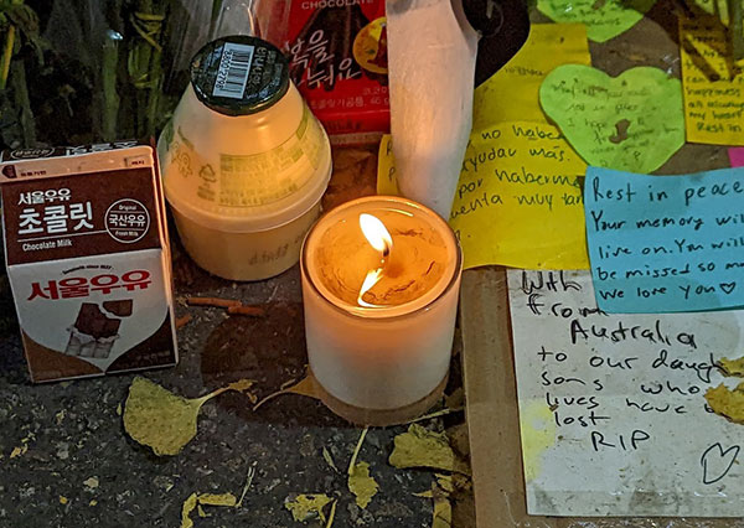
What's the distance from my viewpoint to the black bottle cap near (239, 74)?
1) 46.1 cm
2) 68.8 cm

2) 68.8 cm

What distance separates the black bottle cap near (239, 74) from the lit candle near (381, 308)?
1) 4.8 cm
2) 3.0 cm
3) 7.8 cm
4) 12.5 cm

4) 12.5 cm

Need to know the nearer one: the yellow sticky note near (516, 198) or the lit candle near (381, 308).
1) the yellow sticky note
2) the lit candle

2) the lit candle

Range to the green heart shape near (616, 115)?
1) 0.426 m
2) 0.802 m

2) 0.802 m

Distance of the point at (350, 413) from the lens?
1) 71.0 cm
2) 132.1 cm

1) 71.0 cm

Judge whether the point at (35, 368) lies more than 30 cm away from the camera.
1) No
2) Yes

2) Yes

